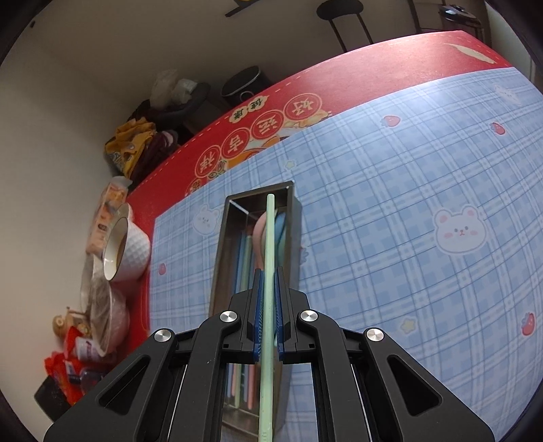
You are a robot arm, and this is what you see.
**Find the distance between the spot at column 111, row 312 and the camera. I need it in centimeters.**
~30.7 centimeters

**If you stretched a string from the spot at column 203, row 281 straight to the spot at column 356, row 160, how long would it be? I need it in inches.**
~10.5 inches

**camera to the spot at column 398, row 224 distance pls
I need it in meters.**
~0.184 meters

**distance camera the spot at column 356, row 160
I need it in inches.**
~9.2 inches

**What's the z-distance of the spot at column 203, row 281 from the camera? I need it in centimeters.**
~29.3 centimeters

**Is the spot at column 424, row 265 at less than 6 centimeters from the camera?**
no

